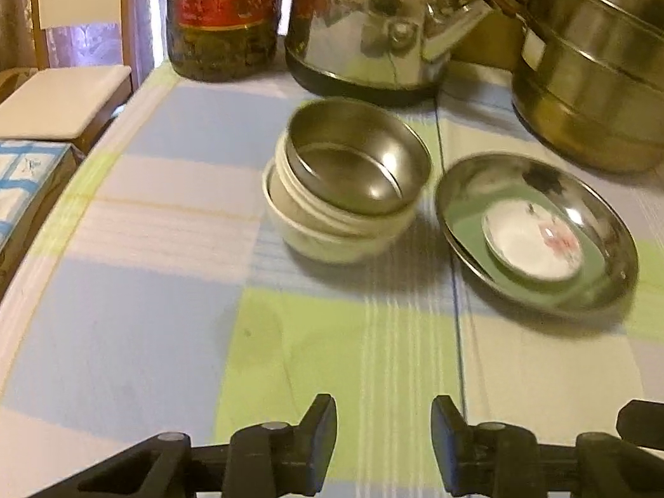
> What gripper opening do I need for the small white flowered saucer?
About 10.5 cm
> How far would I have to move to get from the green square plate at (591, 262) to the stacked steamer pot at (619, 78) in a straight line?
About 22.7 cm
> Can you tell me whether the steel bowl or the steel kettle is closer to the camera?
The steel bowl
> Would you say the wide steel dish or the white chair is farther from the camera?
The white chair
